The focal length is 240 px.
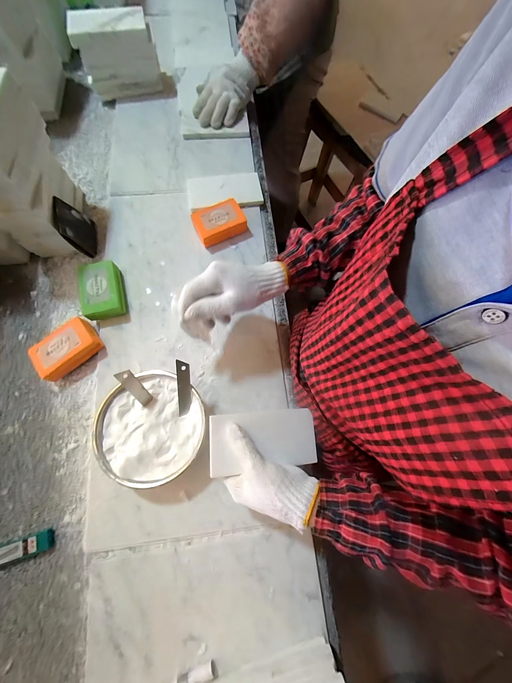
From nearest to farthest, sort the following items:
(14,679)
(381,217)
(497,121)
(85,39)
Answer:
(497,121), (381,217), (14,679), (85,39)

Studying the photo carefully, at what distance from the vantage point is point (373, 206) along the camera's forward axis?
0.967 ft

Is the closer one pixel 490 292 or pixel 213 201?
pixel 490 292

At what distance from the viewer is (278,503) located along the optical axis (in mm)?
263

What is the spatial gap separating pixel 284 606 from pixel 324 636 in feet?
0.208

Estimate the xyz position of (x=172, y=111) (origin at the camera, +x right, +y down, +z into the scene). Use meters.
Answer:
(-0.200, -0.551, 0.575)

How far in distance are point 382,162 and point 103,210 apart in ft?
1.687

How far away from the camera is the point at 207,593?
0.318 meters

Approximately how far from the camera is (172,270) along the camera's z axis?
0.453 metres

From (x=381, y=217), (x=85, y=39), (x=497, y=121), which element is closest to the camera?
(x=497, y=121)

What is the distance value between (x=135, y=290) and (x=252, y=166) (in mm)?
389

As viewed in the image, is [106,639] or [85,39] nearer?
[106,639]

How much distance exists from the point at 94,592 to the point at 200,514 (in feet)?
0.537

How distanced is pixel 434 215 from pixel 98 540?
0.516 metres

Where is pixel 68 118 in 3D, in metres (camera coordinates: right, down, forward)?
(-0.466, -0.553, 0.597)

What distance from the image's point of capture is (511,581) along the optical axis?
193 mm

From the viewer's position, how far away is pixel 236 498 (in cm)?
29.9

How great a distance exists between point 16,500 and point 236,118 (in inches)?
32.72

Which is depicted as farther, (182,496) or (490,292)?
(182,496)

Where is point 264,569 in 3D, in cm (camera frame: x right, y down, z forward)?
(1.2, 31.2, 32.9)

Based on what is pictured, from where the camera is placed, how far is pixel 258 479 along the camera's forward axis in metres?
0.277

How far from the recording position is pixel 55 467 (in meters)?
0.362

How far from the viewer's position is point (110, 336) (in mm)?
414
